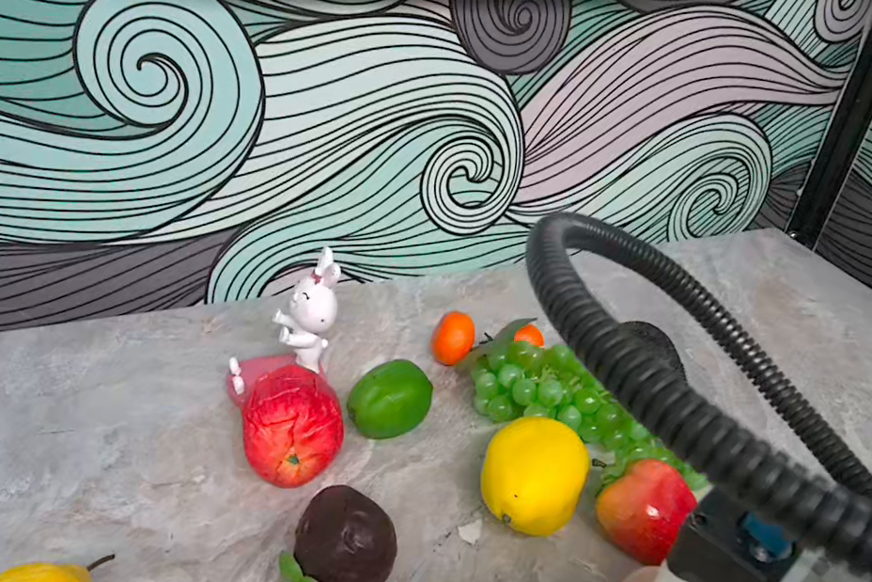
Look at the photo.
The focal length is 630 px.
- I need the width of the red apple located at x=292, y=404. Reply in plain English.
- My estimate is 6.3 cm.
